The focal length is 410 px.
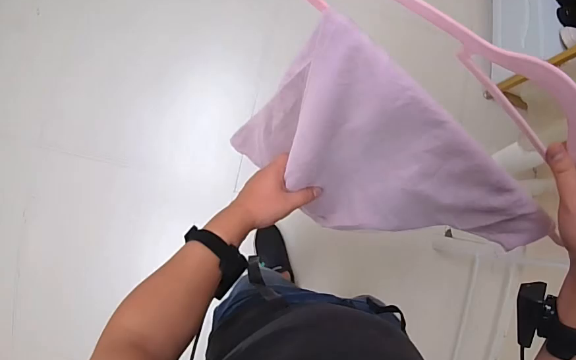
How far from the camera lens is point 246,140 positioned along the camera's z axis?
2.327 feet

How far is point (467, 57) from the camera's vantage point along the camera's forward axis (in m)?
0.267

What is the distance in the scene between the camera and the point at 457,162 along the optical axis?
1.206 feet

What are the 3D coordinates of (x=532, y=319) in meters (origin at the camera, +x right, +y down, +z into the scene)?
(0.245, 0.140, 0.337)

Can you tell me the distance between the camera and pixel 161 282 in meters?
0.409

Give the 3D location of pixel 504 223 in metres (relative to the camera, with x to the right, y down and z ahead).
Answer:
(0.237, 0.047, 0.399)

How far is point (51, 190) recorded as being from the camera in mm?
1341

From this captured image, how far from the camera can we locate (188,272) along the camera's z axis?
430mm

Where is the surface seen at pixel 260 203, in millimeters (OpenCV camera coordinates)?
(-35, 30, 516)

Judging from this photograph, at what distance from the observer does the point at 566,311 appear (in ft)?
0.962

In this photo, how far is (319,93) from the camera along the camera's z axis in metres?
0.384

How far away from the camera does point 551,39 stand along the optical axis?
1.078 m
